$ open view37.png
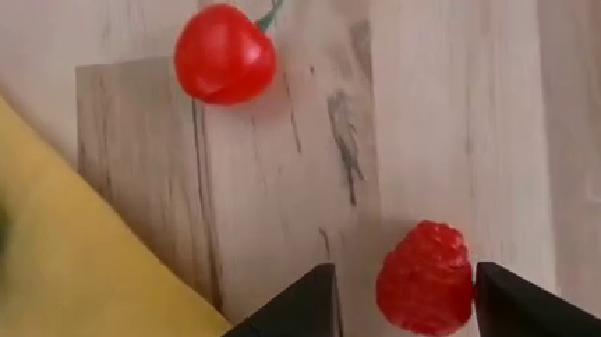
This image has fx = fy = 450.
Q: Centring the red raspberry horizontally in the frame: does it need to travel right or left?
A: Left
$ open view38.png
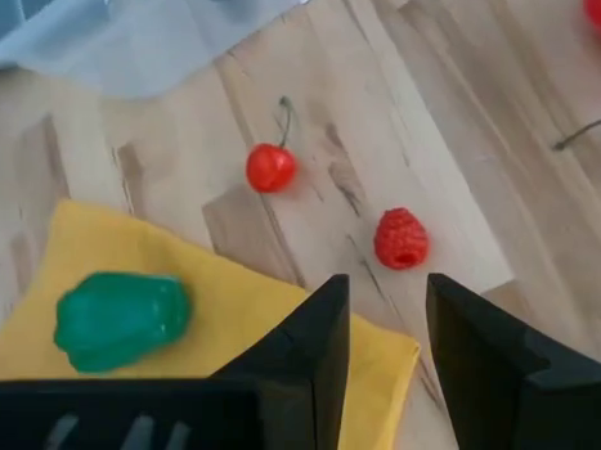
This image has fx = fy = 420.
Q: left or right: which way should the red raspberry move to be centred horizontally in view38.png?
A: Left
